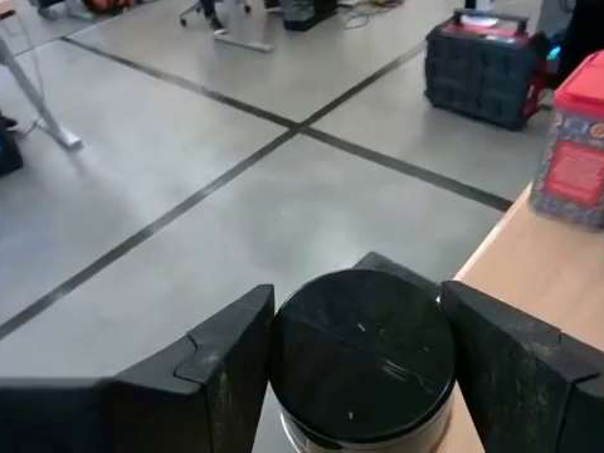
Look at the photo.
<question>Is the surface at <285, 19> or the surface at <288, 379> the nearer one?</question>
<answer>the surface at <288, 379></answer>
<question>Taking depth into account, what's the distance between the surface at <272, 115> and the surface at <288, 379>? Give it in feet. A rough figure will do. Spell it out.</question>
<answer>eight feet</answer>
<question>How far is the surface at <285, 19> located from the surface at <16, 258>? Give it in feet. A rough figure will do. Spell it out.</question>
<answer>eight feet</answer>
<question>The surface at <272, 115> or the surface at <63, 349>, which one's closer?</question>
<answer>the surface at <63, 349></answer>
